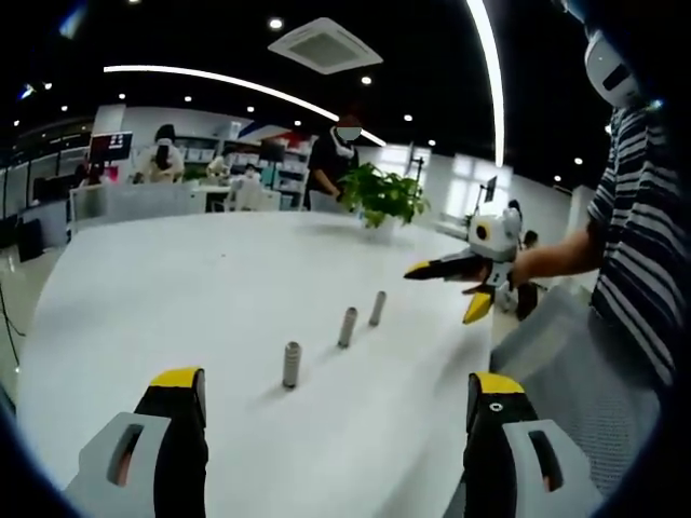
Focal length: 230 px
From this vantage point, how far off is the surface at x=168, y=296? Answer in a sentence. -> That's 11.9 inches.
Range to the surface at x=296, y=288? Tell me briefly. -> 17.0 inches, roughly.
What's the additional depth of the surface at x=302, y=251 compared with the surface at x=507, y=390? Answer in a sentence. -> It's 22.9 inches farther away.
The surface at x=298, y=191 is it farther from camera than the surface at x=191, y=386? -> yes
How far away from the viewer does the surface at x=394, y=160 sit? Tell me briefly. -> About 188.9 inches from the camera.
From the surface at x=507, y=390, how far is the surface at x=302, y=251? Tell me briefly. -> About 24.4 inches.
